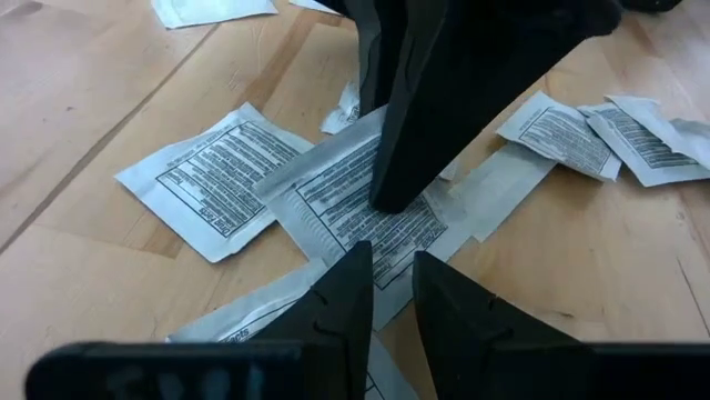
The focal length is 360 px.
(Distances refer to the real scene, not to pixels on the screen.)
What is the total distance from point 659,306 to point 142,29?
23.8 cm

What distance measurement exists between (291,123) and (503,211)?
0.088 metres

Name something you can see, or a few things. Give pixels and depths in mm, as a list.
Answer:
- white printed packet (354,206): 119 mm

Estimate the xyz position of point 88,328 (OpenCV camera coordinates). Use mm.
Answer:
(-68, 31, 89)

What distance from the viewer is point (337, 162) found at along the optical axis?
125mm

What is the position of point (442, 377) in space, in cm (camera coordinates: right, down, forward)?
(1.9, 3.9, 8.0)

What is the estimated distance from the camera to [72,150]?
122 mm

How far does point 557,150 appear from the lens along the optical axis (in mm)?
150

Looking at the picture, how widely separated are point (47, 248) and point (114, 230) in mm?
17

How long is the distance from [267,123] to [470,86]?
0.262ft

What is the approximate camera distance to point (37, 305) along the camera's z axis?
9.1 centimetres

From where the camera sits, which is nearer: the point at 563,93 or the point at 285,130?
the point at 285,130

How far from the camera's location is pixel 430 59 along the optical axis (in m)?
0.088

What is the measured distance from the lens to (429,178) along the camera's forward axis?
11.2 centimetres

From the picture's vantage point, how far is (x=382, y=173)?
0.354 ft

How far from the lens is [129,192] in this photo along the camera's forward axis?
114 millimetres

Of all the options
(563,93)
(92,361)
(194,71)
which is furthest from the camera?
(563,93)

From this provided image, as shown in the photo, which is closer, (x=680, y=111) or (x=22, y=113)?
(x=22, y=113)
